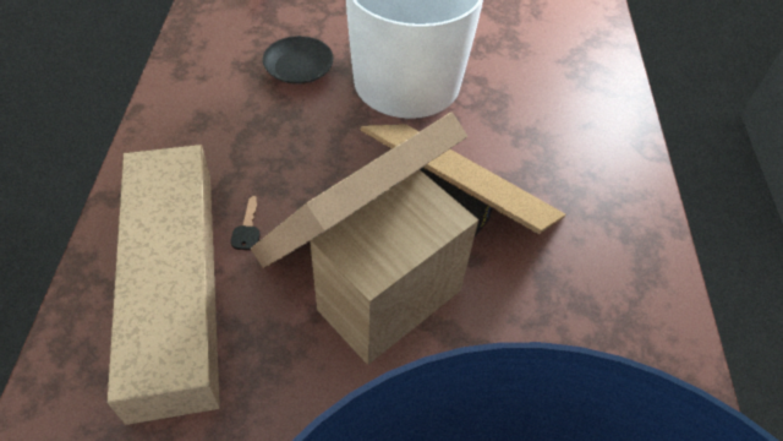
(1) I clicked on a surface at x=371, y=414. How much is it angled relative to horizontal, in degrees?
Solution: 90
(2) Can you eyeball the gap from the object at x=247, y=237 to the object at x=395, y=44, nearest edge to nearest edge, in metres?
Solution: 0.149
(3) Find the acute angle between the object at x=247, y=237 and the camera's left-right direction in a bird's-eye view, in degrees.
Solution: 87
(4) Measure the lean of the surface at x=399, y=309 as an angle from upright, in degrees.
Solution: 0
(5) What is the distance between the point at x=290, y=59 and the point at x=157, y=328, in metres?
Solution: 0.331
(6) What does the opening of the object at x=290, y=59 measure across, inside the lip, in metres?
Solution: 0.067
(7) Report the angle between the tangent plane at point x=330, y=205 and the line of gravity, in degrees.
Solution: 58
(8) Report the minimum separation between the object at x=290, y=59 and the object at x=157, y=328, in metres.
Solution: 0.125
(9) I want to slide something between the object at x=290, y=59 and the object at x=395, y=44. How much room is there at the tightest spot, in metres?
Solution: 0.021
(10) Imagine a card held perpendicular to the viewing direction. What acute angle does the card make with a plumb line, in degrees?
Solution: 53
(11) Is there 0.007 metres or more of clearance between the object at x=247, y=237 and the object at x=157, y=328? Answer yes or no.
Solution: Yes.
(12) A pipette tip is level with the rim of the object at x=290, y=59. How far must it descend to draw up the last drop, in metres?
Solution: 0.010
